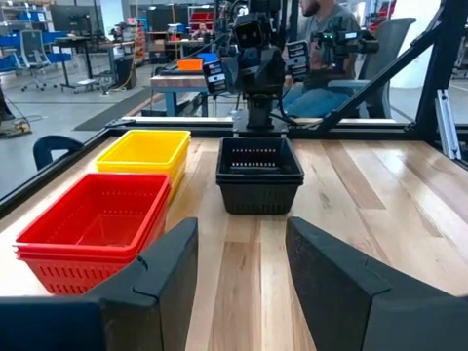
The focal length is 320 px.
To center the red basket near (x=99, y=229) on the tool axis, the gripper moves 15.8 cm to the left and 13.9 cm down.
